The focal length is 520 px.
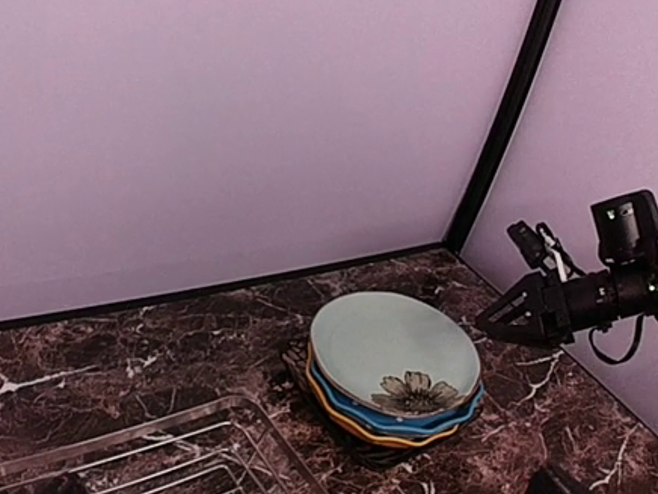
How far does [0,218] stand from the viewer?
0.468 m

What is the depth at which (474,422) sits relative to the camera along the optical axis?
1.953ft

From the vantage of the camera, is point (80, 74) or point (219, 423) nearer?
point (80, 74)

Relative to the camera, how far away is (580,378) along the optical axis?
716mm

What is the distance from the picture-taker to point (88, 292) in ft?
1.934

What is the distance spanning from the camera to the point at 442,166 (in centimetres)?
86.4

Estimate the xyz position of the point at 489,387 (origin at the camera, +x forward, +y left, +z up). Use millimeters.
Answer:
(655, -216, -187)

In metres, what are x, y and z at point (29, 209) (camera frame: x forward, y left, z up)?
(0.485, 0.317, 0.038)

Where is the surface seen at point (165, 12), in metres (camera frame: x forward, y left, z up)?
(0.458, 0.160, 0.231)

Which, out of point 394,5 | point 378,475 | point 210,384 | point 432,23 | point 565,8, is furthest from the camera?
point 565,8

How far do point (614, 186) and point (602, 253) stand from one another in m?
0.327

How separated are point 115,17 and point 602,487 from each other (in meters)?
0.763

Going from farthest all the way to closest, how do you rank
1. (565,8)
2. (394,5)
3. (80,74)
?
1. (565,8)
2. (394,5)
3. (80,74)

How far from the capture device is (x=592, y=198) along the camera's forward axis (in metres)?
0.781

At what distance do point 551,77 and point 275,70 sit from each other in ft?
1.668

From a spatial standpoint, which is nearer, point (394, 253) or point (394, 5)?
point (394, 5)

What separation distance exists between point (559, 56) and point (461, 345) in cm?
52.3

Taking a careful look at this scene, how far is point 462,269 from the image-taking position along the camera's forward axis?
0.896m

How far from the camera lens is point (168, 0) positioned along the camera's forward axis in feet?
1.482

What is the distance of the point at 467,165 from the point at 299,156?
37.4 cm

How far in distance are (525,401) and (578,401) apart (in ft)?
0.333

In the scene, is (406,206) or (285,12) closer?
(285,12)

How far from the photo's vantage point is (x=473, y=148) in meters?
0.887
